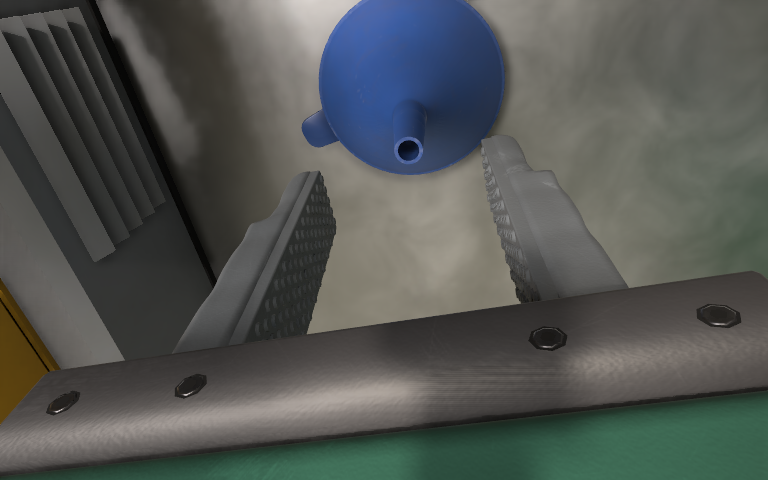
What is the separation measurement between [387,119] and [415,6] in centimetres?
7.1

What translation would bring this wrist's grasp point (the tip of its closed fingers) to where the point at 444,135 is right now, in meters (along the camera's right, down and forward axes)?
(0.026, -0.039, 0.106)

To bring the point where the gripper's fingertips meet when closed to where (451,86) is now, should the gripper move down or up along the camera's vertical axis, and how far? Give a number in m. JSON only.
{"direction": "up", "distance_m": 0.062}

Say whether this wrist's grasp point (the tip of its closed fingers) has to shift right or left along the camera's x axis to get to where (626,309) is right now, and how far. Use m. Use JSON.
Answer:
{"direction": "right", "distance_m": 0.025}

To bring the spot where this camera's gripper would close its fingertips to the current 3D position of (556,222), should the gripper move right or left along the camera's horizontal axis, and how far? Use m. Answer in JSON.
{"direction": "right", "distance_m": 0.030}

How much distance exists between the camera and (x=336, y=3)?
1.003 feet

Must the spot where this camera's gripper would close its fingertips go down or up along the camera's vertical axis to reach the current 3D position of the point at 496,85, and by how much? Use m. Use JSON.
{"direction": "up", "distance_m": 0.073}

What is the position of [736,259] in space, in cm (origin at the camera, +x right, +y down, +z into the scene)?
(25.4, 1.4, 37.3)

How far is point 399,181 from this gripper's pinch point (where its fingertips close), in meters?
0.175

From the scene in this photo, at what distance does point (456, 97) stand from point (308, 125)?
107mm

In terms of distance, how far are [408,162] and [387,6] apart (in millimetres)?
121

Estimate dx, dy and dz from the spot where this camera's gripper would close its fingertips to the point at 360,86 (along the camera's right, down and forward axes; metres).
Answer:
(-0.021, -0.065, 0.100)

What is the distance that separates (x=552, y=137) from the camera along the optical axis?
1.107 ft

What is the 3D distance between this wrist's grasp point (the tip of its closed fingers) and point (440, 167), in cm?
16.3

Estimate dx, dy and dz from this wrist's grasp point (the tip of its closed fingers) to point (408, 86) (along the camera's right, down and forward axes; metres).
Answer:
(0.005, -0.059, 0.078)

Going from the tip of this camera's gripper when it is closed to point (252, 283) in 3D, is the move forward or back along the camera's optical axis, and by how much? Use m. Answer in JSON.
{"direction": "back", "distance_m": 0.065}

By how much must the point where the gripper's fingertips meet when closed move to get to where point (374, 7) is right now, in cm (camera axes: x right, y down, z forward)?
(-1.3, -11.2, 10.8)

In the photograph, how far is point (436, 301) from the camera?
0.404m

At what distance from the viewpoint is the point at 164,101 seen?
34.0 centimetres

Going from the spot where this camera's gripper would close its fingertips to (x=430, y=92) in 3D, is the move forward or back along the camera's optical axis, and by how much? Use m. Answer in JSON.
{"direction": "forward", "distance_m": 0.080}
